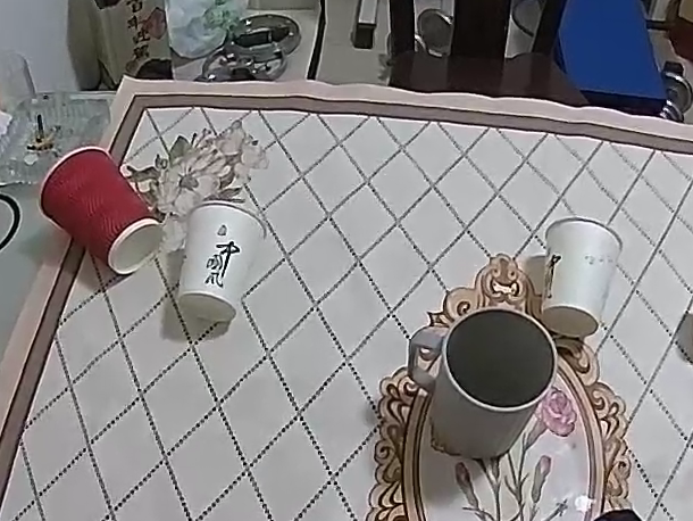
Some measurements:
Shove the red paper cup at [99, 216] away from the grey mug at [487, 381]: does it go left or right in this picture? Answer: Left.
Tap the red paper cup at [99, 216] on its side farthest from the grey mug at [487, 381]. Does it scoot left or right as the camera sees it? Answer: Right.
